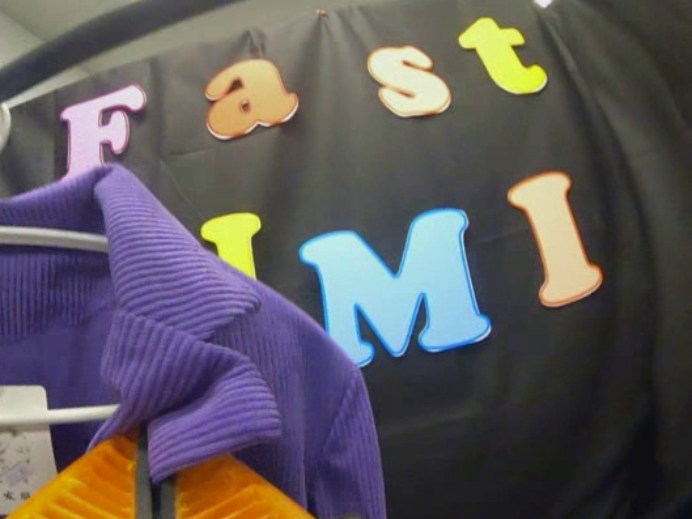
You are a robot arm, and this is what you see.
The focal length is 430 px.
Could you estimate how far the point at (445, 456) is from the camera?
(1) 36 cm
(2) 79 cm
(3) 173 cm
(4) 378 cm
=> 2
What's the range from the camera to the point at (406, 460)?
(1) 79 cm
(2) 40 cm
=> 1
checking depth order, the point at (478, 387) or the point at (178, 378) nearer the camera?
(1) the point at (478, 387)
(2) the point at (178, 378)
=> 2
Give the depth of the point at (404, 339) relative to the camera.
(1) 132 cm
(2) 85 cm
=> 2
the depth at the point at (215, 277)?
(1) 4 cm
(2) 7 cm
(3) 15 cm
=> 3
Depth reading at the point at (274, 273)?
(1) 89 cm
(2) 44 cm
=> 1
